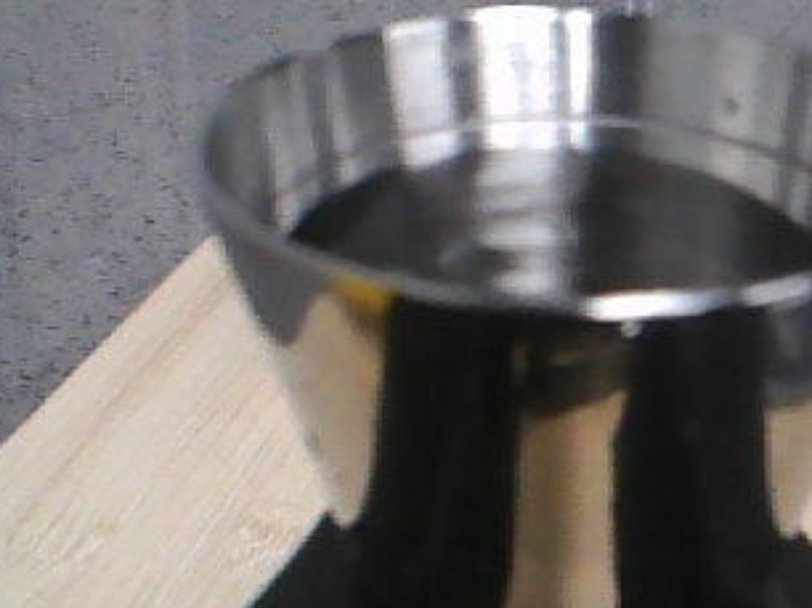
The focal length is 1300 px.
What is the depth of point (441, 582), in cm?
8.0
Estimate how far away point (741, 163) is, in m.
0.101
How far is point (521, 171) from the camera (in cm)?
10.4
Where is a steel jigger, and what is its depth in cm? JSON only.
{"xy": [571, 261], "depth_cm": 10.1}
